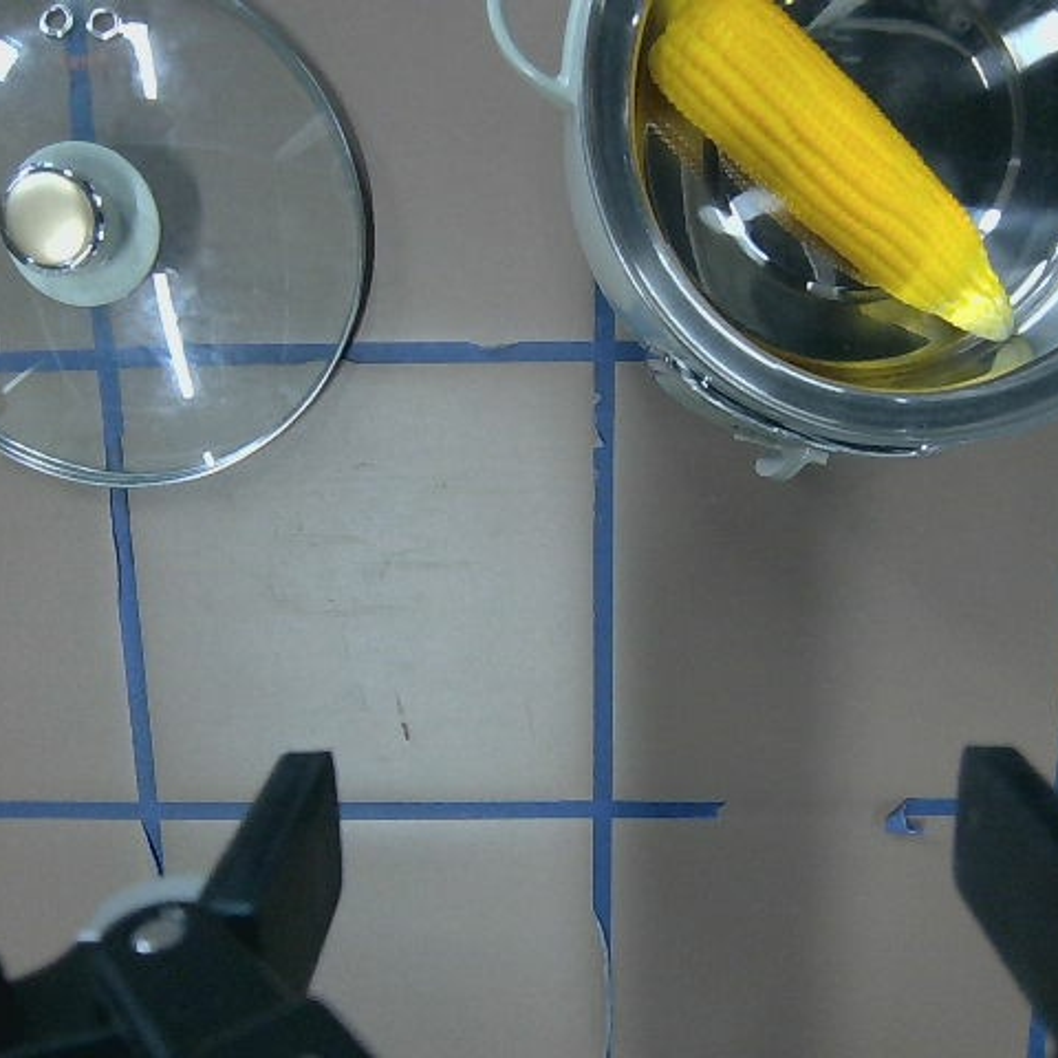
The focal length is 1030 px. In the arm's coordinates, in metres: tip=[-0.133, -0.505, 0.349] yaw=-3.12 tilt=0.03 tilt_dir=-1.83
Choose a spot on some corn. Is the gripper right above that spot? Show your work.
Corn: pixel (737, 65)
Where the gripper would land: (605, 478)
Error right in the image ≈ 0.049 m
Error up in the image ≈ 0.165 m
Image right, in the arm's axes = (cos(yaw), sin(yaw)) = (cos(-3.12), sin(-3.12)) = (-1.000, -0.022)
Image up, in the arm's axes = (-sin(yaw), cos(yaw)) = (0.022, -1.000)
Move = error right × image right + error up × image up = 0.049 × (-1.000, -0.022) + 0.165 × (0.022, -1.000) = (-0.045, -0.166) m
Target = tip + move = (-0.133, -0.505) + (-0.045, -0.166) = (-0.178, -0.671) m
Distance to move = √((-0.045)² + (-0.166)²) = 0.172 m
Lined up (within 0.02 m)? 0.172 ≥ 0.02, so no
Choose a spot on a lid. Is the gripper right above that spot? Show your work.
Lid: pixel (115, 210)
Where the gripper would land: (605, 478)
Error right in the image ≈ -0.206 m
Error up in the image ≈ 0.124 m
Image right, in the arm's axes = (cos(yaw), sin(yaw)) = (cos(-3.12), sin(-3.12)) = (-1.000, -0.022)
Image up, in the arm's axes = (-sin(yaw), cos(yaw)) = (0.022, -1.000)
Move = error right × image right + error up × image up = -0.206 × (-1.000, -0.022) + 0.124 × (0.022, -1.000) = (0.209, -0.119) m
Target = tip + move = (-0.133, -0.505) + (0.209, -0.119) = (0.076, -0.624) m
Distance to move = √(0.209² + (-0.119)²) = 0.241 m
Lined up (within 0.02 m)? 0.241 ≥ 0.02, so no
